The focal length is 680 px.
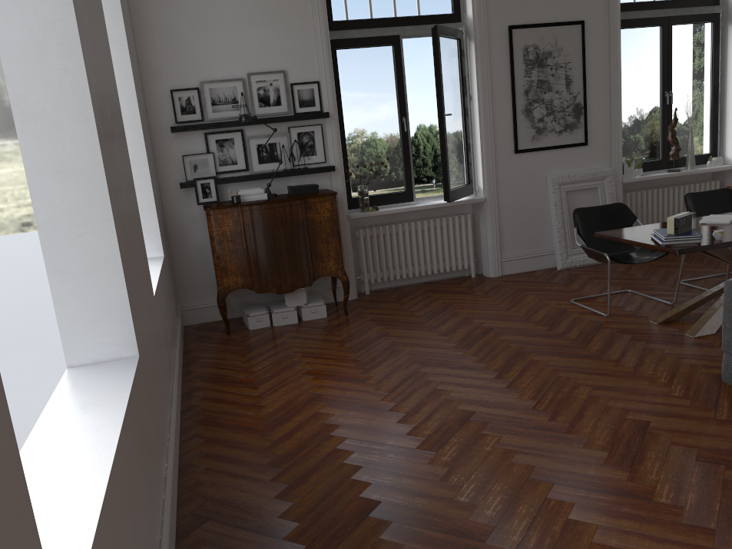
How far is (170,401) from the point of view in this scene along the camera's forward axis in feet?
13.8

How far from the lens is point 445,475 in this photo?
344 cm

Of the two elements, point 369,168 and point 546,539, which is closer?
point 546,539

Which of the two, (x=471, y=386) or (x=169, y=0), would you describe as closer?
(x=471, y=386)

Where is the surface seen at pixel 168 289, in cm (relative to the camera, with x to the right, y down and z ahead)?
(-164, 13, 566)

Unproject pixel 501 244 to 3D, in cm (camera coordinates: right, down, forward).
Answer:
(151, -33, 762)

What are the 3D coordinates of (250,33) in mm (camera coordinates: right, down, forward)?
(-1102, -2307, 6591)

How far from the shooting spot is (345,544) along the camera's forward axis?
9.67 ft

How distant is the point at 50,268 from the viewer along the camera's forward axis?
2.84 meters

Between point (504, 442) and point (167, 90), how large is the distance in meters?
4.66

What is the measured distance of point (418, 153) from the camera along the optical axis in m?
10.7

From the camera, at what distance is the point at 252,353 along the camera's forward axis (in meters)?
5.78

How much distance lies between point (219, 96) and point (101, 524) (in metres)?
5.47

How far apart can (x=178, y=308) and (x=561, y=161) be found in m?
4.42

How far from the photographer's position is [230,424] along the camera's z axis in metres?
4.35

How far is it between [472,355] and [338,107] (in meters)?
3.29

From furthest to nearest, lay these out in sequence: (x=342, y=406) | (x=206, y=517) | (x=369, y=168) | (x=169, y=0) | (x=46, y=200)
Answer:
(x=369, y=168)
(x=169, y=0)
(x=342, y=406)
(x=206, y=517)
(x=46, y=200)

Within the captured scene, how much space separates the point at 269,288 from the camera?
20.9ft

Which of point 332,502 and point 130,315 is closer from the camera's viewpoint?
point 130,315

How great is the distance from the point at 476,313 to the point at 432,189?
4.86 metres

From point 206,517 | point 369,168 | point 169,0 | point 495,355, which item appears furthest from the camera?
point 369,168

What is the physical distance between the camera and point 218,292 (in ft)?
20.7

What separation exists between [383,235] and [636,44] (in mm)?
3696
